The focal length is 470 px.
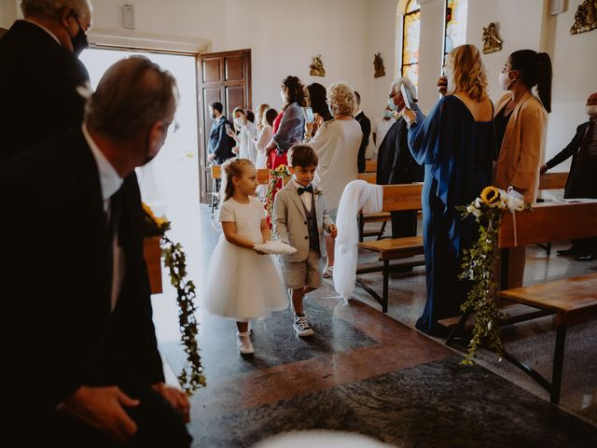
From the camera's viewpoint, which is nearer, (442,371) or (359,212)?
(442,371)

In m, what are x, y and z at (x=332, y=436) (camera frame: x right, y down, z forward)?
(0.16, 0.99, 2.21)

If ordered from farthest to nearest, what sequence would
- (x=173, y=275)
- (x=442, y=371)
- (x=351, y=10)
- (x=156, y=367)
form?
(x=351, y=10) → (x=442, y=371) → (x=173, y=275) → (x=156, y=367)

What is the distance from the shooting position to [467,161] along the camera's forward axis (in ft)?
10.6

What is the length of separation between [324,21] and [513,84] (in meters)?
8.99

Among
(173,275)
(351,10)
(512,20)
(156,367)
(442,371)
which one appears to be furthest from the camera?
(351,10)

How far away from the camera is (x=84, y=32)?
72.3 inches

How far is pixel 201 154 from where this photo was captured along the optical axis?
10.4 m

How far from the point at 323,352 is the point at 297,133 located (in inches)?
116

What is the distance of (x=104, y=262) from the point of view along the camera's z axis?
1.09 m

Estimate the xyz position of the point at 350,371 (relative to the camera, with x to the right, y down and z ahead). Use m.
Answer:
(0.32, 0.91, 2.88)

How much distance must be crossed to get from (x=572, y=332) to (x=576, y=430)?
148cm

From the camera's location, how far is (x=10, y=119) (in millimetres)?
1531

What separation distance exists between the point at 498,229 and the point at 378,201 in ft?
5.01

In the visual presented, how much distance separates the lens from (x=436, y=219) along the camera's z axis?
338 cm

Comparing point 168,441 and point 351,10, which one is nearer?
point 168,441

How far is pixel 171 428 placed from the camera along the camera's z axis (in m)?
1.23

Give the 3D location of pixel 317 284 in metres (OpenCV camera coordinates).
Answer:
(0.14, 0.44, 3.42)

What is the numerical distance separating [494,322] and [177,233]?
5.34 metres

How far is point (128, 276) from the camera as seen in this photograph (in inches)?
52.8

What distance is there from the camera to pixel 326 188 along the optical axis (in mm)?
5012

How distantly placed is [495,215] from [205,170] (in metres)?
8.00

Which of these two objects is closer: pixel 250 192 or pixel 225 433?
pixel 225 433
